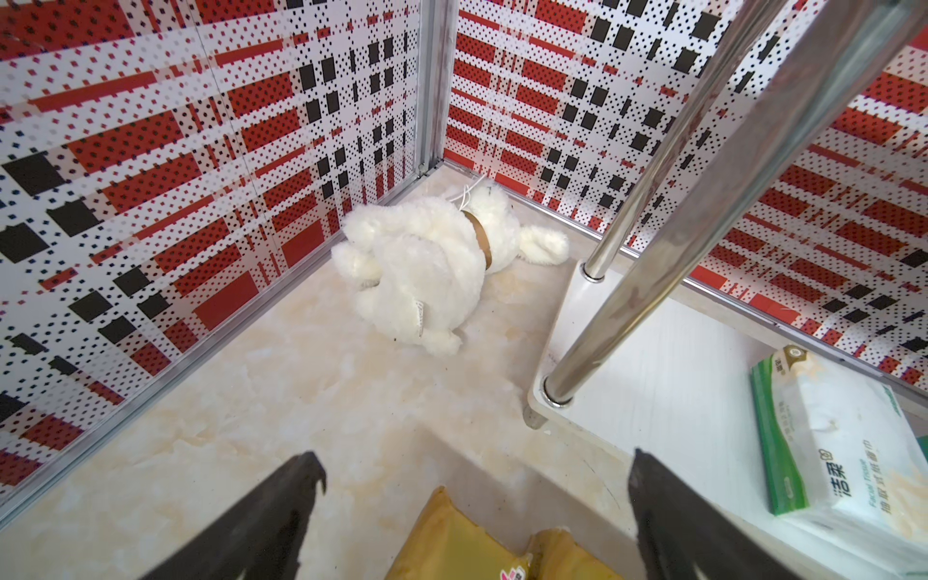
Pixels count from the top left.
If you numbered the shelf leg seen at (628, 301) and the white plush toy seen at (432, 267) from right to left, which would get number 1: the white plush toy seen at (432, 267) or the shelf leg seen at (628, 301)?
the shelf leg
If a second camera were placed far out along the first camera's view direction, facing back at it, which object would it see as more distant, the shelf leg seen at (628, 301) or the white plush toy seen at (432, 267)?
the shelf leg
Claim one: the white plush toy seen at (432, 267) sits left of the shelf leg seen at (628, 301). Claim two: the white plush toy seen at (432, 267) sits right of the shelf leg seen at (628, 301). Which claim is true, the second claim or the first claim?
the first claim
